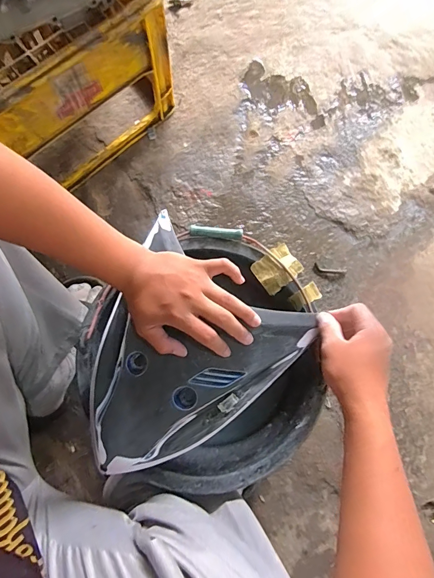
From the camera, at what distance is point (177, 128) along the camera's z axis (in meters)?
0.832

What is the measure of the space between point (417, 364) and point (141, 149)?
0.749 meters

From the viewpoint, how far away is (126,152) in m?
0.806

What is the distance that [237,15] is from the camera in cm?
89.1

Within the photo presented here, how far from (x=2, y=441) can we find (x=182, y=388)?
238 mm

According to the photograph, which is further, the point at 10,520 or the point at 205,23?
the point at 205,23

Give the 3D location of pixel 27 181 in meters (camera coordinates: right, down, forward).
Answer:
(-0.166, -0.094, 0.313)

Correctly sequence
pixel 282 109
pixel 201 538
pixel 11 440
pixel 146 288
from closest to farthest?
pixel 201 538, pixel 146 288, pixel 11 440, pixel 282 109

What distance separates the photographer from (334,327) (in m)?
0.430

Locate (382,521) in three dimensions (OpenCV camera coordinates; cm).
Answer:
(13.4, 18.9, 29.1)

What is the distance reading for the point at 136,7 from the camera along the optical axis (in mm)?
568

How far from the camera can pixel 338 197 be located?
802mm

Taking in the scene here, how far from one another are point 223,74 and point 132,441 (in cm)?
83.3

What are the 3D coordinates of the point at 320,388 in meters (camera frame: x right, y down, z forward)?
(0.134, 0.129, 0.464)

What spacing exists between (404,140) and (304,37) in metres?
0.361

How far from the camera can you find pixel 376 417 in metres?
0.349

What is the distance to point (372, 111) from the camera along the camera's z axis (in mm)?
846

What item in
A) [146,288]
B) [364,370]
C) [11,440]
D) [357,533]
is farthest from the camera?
[11,440]

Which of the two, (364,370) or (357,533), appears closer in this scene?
(357,533)

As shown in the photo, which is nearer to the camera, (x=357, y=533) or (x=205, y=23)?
(x=357, y=533)

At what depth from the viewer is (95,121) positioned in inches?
32.61

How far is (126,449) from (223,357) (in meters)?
0.165

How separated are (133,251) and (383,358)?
0.301m
